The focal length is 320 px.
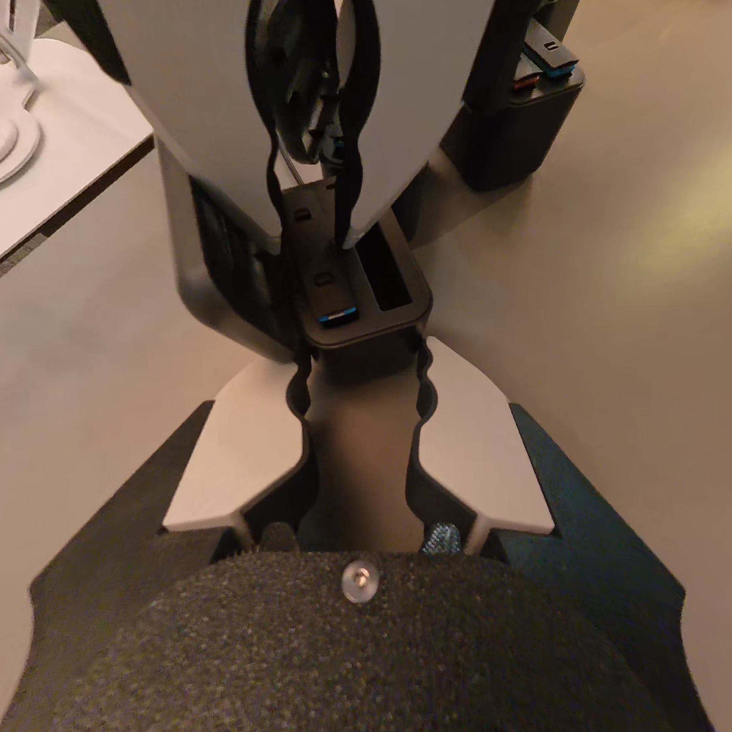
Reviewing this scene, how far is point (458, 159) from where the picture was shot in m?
0.186

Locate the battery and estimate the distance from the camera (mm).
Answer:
(335,309), 101 mm

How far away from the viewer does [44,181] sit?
19.5 cm

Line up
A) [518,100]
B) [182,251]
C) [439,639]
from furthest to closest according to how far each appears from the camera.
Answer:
1. [518,100]
2. [182,251]
3. [439,639]

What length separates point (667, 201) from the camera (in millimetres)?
184

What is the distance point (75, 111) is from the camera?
0.709 feet

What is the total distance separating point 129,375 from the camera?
6.12 inches

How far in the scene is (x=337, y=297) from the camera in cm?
10.2

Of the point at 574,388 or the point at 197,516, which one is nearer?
the point at 197,516

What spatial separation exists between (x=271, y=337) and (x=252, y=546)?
5.0 centimetres

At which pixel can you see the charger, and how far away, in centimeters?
[413, 309], 10.6 centimeters

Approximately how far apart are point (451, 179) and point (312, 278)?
14.2 centimetres

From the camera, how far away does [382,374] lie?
149mm

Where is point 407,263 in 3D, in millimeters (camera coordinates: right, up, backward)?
(15, 37, -114)

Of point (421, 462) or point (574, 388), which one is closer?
point (421, 462)

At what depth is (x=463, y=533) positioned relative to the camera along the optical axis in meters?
0.066

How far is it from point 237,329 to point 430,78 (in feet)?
0.229

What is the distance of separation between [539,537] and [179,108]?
10.7 cm

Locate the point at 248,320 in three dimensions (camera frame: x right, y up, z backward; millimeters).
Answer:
(-28, 11, -76)
